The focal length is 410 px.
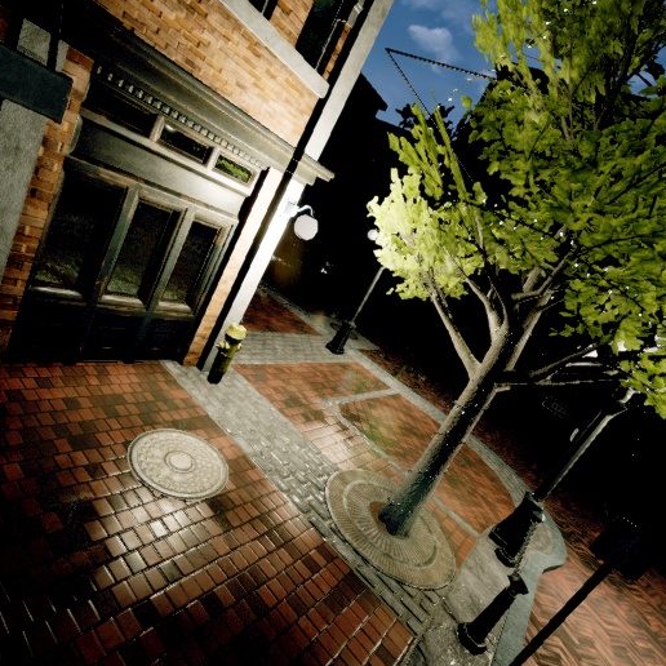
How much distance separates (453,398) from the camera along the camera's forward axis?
42.3 ft

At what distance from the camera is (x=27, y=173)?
3375 millimetres

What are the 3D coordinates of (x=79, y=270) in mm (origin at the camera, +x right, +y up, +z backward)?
(-2771, 673, -4531)

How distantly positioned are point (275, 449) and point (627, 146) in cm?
460

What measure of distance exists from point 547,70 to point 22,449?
18.9 feet

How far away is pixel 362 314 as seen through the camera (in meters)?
18.0

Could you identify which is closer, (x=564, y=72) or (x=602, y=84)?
(x=602, y=84)

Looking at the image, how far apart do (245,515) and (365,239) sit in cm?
2639

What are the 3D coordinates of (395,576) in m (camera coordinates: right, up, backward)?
(0.67, -2.60, -4.30)

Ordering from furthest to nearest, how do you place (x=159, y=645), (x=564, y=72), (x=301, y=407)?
(x=301, y=407) → (x=564, y=72) → (x=159, y=645)

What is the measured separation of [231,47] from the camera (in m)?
4.19

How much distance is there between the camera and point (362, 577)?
4.07 metres

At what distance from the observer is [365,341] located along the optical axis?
45.2 ft

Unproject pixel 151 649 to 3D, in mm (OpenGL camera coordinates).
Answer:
(-1188, -2082, -2629)

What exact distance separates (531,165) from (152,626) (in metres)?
4.50

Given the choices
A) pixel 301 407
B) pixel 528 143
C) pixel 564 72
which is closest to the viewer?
pixel 528 143

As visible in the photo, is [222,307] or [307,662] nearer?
[307,662]

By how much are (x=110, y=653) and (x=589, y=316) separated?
159 inches

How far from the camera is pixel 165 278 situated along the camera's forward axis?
5205 millimetres

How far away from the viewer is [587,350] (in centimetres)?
349

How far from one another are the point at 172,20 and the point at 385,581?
5.66m

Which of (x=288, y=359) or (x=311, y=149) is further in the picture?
(x=288, y=359)

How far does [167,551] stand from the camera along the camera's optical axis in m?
3.31
